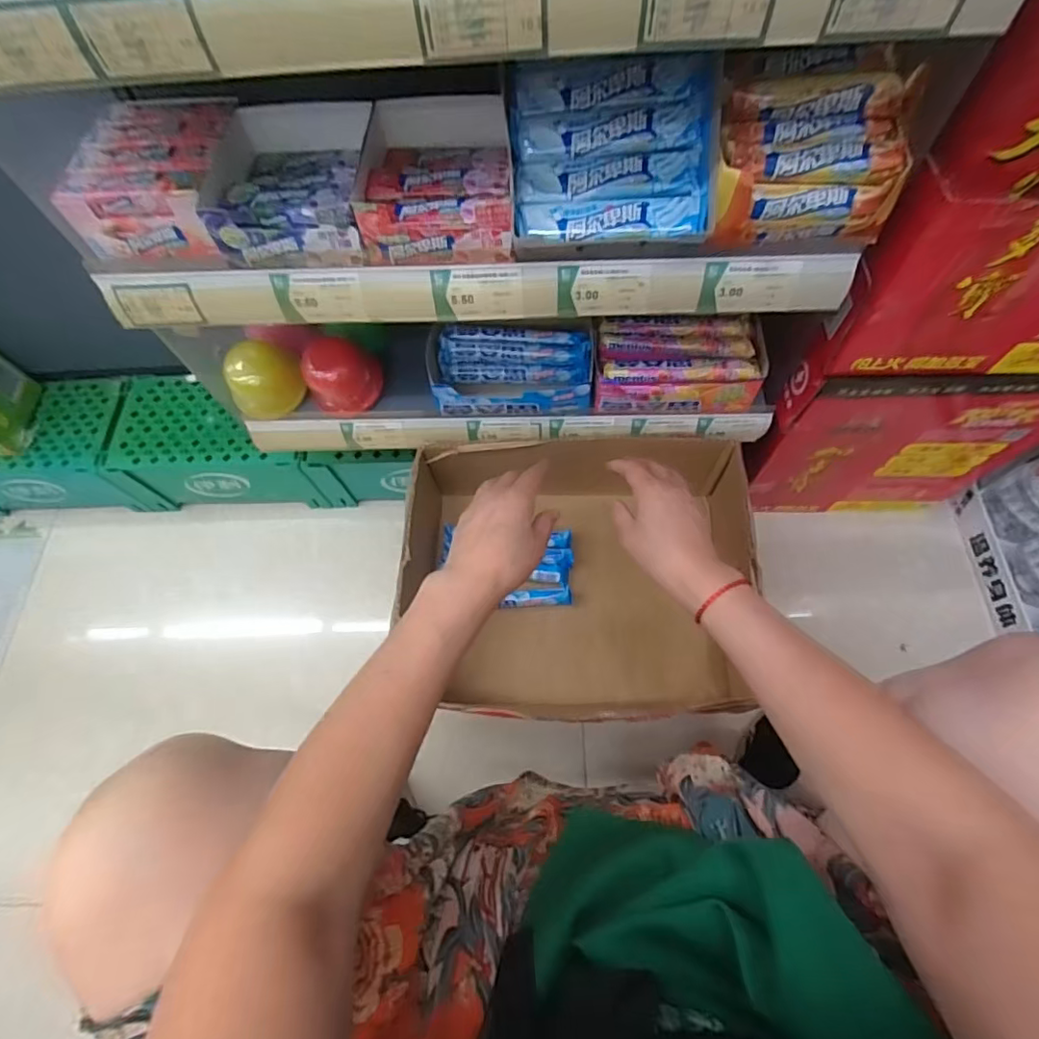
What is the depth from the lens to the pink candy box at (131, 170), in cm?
44.1
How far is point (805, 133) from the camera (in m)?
0.346
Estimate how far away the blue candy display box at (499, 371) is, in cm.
60.7
